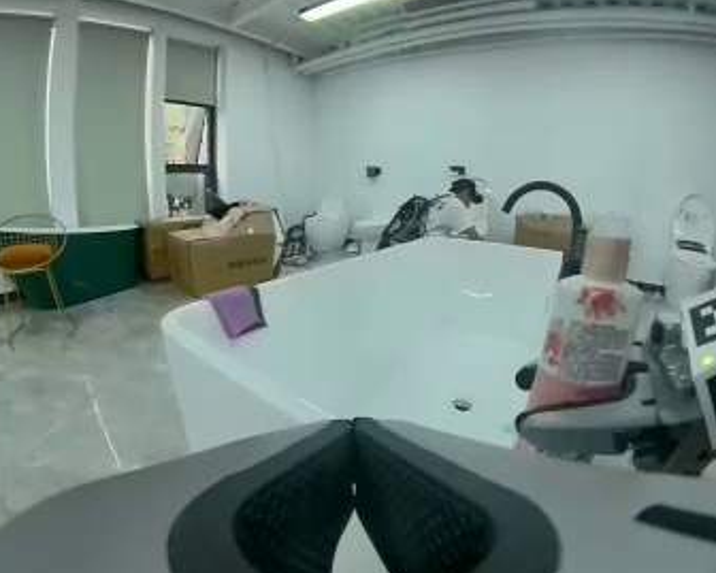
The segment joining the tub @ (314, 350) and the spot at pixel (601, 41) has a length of 3.7 m.
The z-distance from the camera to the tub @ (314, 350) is 0.9 m.
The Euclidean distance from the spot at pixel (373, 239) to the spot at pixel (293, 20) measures 2.7 m.
